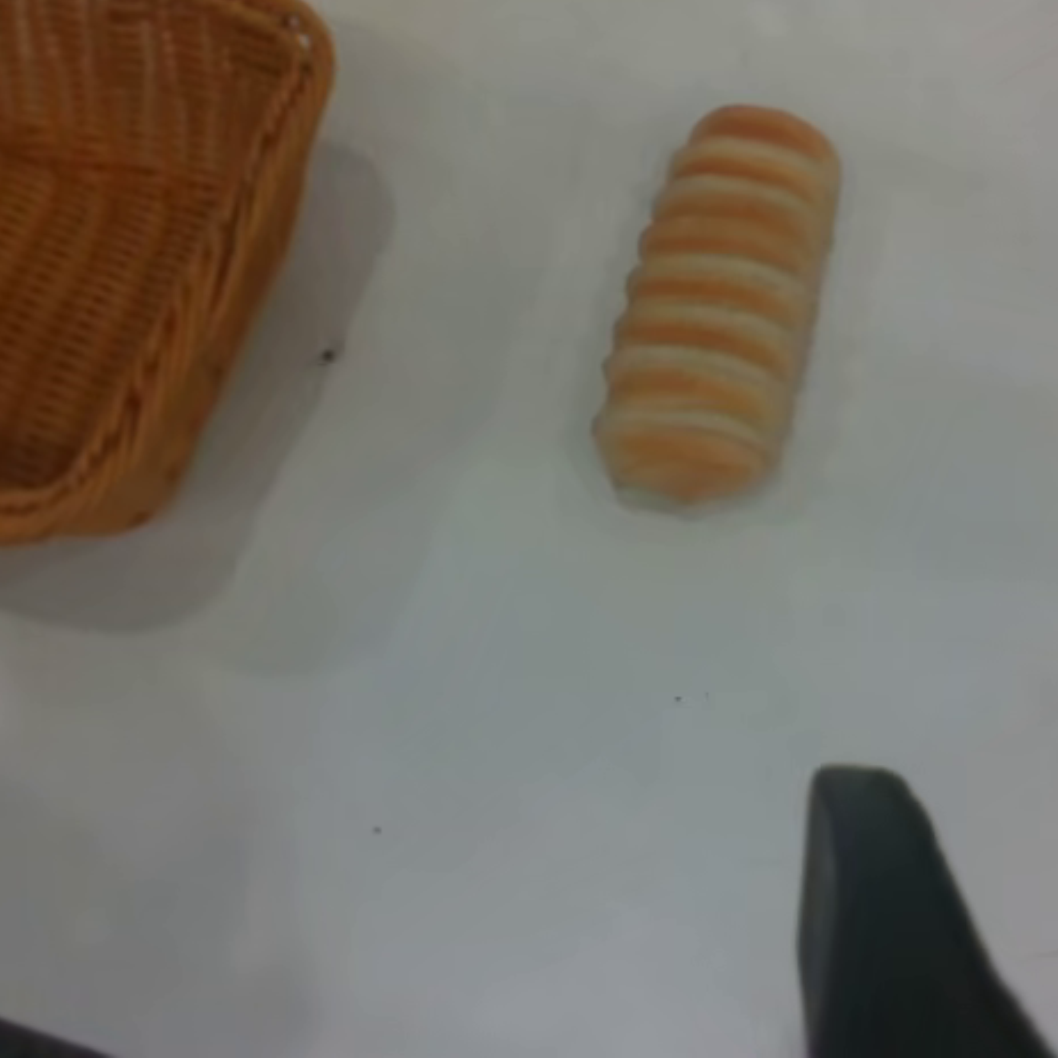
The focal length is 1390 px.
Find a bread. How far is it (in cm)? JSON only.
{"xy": [720, 305], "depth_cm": 45.1}
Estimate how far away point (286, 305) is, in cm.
51.9
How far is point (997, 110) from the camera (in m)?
0.516
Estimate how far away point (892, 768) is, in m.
0.431
